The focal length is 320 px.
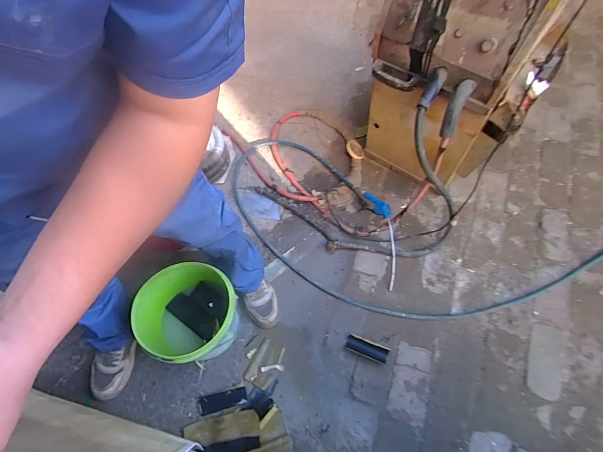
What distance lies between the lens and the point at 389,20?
0.850 m

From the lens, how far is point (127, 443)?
0.544 meters

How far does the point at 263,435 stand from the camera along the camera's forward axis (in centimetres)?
90.7

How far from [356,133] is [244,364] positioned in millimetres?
1066

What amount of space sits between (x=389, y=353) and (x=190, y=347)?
60.8 cm

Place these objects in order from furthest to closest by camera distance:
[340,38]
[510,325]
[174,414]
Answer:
[340,38]
[510,325]
[174,414]

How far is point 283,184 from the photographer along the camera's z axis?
1339 mm

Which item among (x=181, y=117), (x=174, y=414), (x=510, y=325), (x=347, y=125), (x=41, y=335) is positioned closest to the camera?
(x=41, y=335)

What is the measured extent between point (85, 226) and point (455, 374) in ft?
3.495

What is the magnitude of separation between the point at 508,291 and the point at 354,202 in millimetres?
632

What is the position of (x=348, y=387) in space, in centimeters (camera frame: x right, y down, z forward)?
(14.5, 49.4, 97.1)

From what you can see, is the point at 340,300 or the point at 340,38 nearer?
the point at 340,300

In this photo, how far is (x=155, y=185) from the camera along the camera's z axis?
29.8 cm

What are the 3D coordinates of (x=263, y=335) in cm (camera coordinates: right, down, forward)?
(-12.7, 36.2, 105.3)

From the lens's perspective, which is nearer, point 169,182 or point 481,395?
point 169,182

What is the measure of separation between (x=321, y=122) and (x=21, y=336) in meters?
1.376

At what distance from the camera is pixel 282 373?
3.265 ft

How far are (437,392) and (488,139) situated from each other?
2.623ft

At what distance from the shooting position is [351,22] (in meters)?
1.837

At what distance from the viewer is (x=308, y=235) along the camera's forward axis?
4.044 feet

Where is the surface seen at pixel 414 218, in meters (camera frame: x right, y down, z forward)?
(0.447, -0.030, 1.256)

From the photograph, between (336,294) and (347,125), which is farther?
(347,125)

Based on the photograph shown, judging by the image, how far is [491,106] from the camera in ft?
2.942
